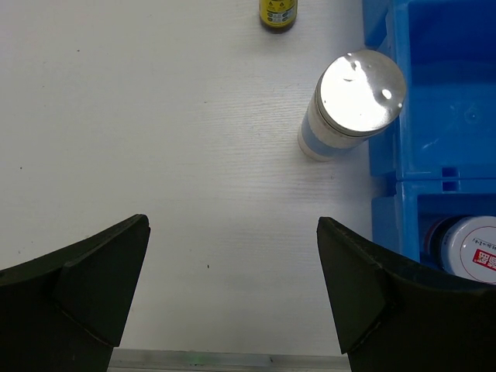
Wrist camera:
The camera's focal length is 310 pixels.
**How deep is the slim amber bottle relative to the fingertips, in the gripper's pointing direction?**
0.27m

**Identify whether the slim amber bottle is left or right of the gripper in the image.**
Right

